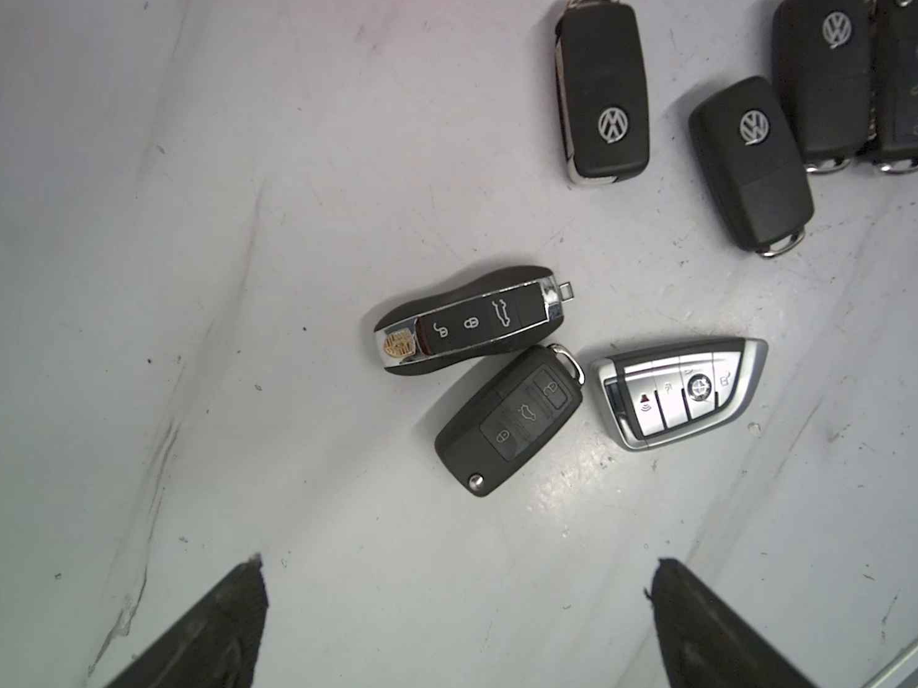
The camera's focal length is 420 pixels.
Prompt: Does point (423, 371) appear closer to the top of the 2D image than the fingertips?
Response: Yes.

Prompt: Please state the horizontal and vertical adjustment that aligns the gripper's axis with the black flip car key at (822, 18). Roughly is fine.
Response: Right: 0.15 m, up: 0.12 m.

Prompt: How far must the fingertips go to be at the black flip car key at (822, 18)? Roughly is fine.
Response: Approximately 0.24 m.

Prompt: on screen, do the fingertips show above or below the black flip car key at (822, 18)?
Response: Below.

